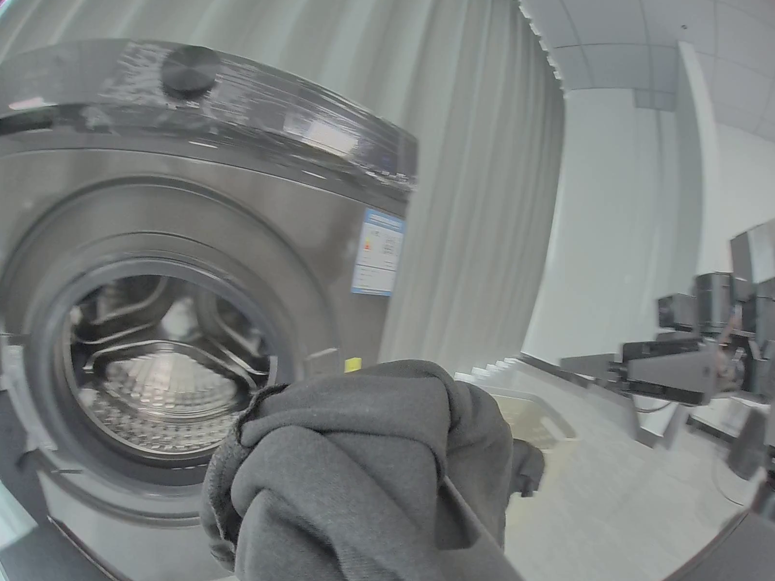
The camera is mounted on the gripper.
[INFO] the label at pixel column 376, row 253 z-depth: 0.33 metres
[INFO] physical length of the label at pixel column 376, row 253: 0.11 metres
